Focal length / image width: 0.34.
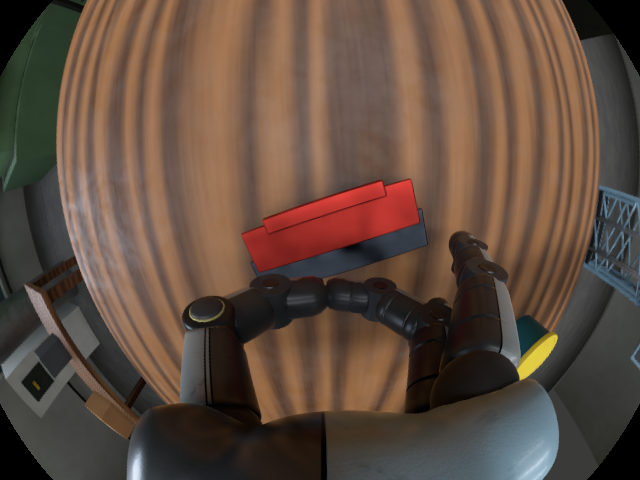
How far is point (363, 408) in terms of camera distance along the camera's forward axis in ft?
0.94

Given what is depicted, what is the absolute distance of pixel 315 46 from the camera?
12.6 centimetres

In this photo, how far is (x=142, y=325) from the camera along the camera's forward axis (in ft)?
0.77

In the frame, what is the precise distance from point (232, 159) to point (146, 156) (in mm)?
102

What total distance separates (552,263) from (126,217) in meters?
0.58

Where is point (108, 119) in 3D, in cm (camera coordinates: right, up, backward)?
(-24.7, 14.0, -13.6)

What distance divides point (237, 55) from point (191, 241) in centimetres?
17.8

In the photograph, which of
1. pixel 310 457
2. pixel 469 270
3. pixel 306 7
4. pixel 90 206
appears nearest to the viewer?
pixel 310 457

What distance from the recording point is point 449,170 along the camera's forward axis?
0.523 ft

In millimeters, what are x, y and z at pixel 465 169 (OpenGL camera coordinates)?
(132, 64, -158)

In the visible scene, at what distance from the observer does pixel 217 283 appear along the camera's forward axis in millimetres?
201

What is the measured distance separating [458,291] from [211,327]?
0.355 feet

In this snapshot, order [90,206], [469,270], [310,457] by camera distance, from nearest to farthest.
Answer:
[310,457], [469,270], [90,206]

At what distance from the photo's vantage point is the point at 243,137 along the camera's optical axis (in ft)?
0.51

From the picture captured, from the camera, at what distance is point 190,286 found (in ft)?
0.67

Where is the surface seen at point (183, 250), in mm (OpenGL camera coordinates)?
(-138, -11, -189)

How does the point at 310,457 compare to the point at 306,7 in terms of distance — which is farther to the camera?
the point at 306,7

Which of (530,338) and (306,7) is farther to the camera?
(530,338)

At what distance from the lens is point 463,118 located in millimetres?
142

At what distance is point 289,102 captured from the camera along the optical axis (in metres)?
0.14

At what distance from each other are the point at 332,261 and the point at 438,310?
0.341 feet

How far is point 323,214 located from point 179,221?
5.49 inches

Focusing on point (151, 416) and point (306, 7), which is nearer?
point (151, 416)
